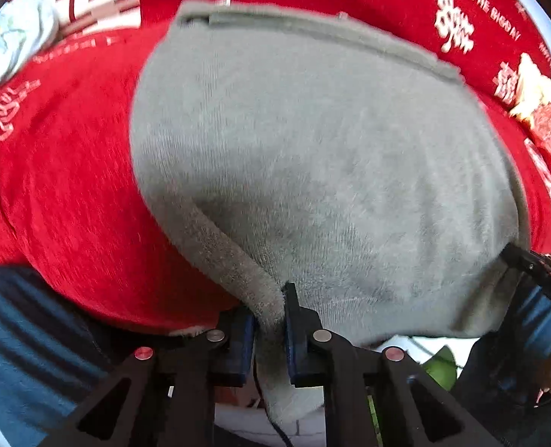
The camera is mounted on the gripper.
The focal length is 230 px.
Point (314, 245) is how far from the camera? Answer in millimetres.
It's roughly 117 mm from the lens.
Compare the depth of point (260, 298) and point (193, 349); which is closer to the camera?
Point (193, 349) is closest.
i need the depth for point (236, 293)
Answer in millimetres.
Maybe 94 mm.
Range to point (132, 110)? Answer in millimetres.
Roughly 116 mm.
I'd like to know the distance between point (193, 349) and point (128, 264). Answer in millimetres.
Straight line: 66 mm.
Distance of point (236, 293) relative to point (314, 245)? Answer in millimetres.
Roughly 47 mm.
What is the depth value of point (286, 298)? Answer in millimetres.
99 mm from the camera.
